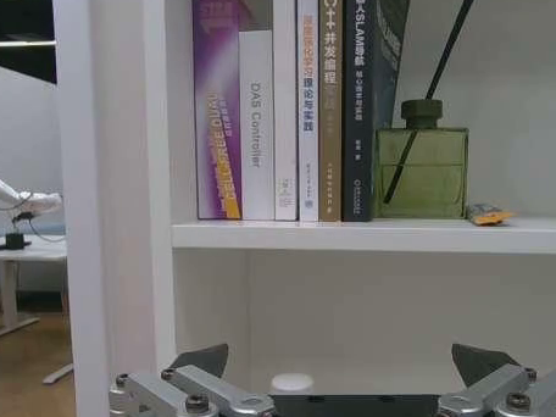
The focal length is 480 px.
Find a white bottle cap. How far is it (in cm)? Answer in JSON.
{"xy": [288, 383], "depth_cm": 42.4}
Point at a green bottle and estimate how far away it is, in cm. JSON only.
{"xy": [427, 188], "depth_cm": 47.1}
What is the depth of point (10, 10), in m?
4.450
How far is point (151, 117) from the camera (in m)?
0.380
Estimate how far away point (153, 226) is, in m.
0.390
